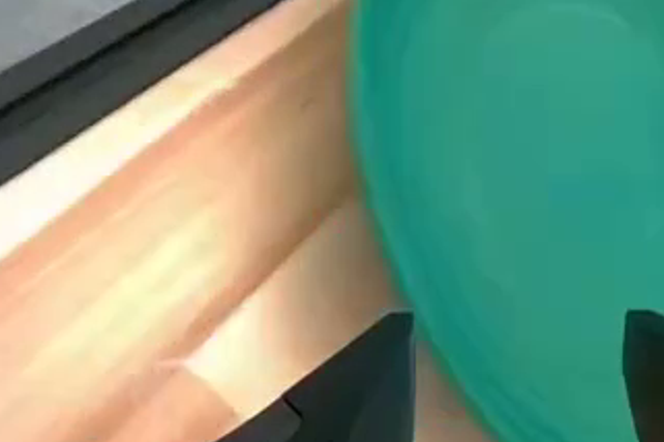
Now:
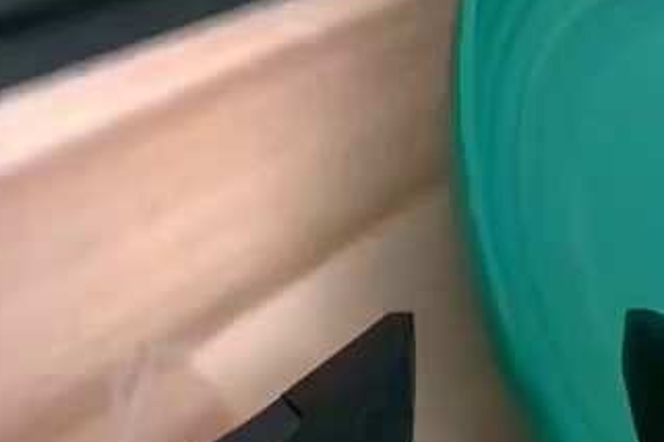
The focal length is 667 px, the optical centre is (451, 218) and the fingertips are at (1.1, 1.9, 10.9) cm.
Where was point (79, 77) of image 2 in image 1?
[55, 158]
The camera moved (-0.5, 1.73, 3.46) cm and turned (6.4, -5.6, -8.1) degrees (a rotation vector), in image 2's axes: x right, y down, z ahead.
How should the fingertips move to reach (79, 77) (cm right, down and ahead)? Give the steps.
In image 1: (55, 158)
Lens distortion: small
With the camera's turn undone = (55, 158) rotated by (-6.4, 5.6, 8.1) degrees = (147, 186)
Shift in y = 186 - 77 = 109 px
Pixels from centre = 186 - 218 = -32 px
Depth = (focal length * move down - pixels from centre * move ahead) / shift = (667 * 1.73 - (-32) * 3.46) / 109 = (1153.91 - (-110.72)) / 109 = 1264.63 / 109 = 11.6 cm
Right of the camera = (x - centre x) * depth / focal length = (79 - 451) * 11.6 / 667 = -6.5 cm
Down from the camera = (y - centre y) * depth / focal length = (77 - 218) * 11.6 / 667 = -2.5 cm
From the fingertips = (right, down, depth) - fingertips = (-6.5, -2.5, 11.6) - (1.1, 1.9, 10.9) = (-7.6, -4.4, 0.7) cm
Between the fingers? no
